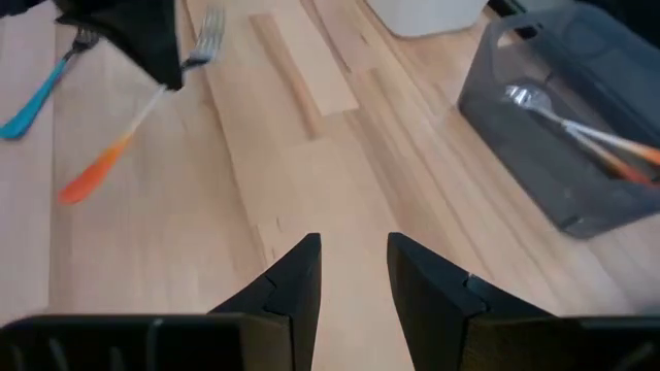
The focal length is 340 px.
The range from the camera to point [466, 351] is 2.4 inches.
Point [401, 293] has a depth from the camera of 3.7 inches.
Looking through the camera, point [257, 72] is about 13.7 inches away.
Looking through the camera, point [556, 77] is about 14.9 inches away.
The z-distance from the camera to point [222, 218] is 10.2 inches.
